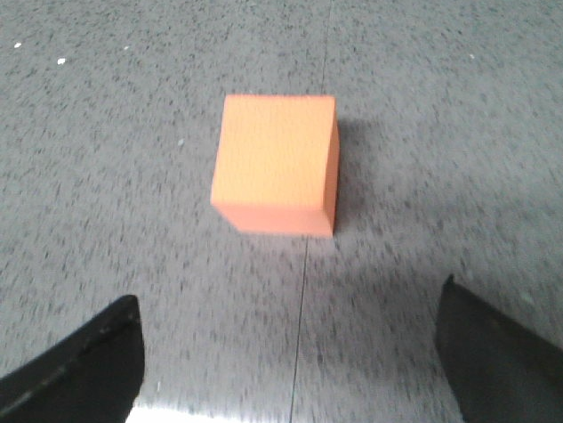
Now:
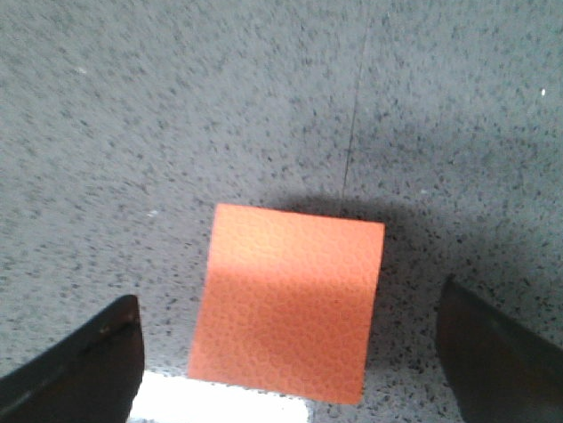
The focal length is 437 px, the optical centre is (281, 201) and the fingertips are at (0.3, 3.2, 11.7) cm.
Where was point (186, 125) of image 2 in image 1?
[204, 78]
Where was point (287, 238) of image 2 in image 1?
[272, 112]
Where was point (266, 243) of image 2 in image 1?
[258, 116]
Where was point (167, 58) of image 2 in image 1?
[188, 33]
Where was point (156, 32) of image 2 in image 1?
[179, 17]
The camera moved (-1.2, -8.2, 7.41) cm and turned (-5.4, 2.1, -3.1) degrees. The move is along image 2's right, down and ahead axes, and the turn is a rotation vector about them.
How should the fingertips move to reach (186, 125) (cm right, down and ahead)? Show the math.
Match in image 1: (204, 78)
Lens distortion: small
Corrected for the turn = (204, 78) rotated by (5.4, -2.1, 3.1) degrees = (193, 27)
Disparity in y = 27 - 125 = -98 px
Pixels from centre = 27 - 201 = -174 px
Depth = (focal length · move down - pixels from centre · move ahead) / disparity = (437 · (-8.2) - (-174) · 7.41) / (-98) = (-3583.4 - (-1289.34)) / (-98) = -2294.06 / (-98) = 23.4 cm
Right of the camera = (x - centre x) · depth / focal length = (186 - 281) · 23.4 / 437 = -5.1 cm
Down from the camera = (y - centre y) · depth / focal length = (125 - 201) · 23.4 / 437 = -4.1 cm
From the fingertips = (right, down, depth) - fingertips = (-5.1, -4.1, 23.4) - (0.3, 3.2, 11.7) = (-5.4, -7.3, 11.7) cm
Is that point where the fingertips would close? no
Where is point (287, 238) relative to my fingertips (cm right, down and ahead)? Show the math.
Match in image 1: (272, 112)
Lens distortion: small
Corrected for the turn = (272, 112) rotated by (5.4, -2.1, 3.1) degrees = (262, 67)
Disparity in y = 67 - 238 = -171 px
Pixels from centre = 67 - 201 = -134 px
Depth = (focal length · move down - pixels from centre · move ahead) / disparity = (437 · (-8.2) - (-134) · 7.41) / (-171) = (-3583.4 - (-992.94)) / (-171) = -2590.46 / (-171) = 15.1 cm
Right of the camera = (x - centre x) · depth / focal length = (287 - 281) · 15.1 / 437 = 0.2 cm
Down from the camera = (y - centre y) · depth / focal length = (238 - 201) · 15.1 / 437 = 1.3 cm
From the fingertips = (right, down, depth) - fingertips = (0.2, 1.3, 15.1) - (0.3, 3.2, 11.7) = (-0.1, -1.9, 3.4) cm
Is that point where the fingertips would close? no
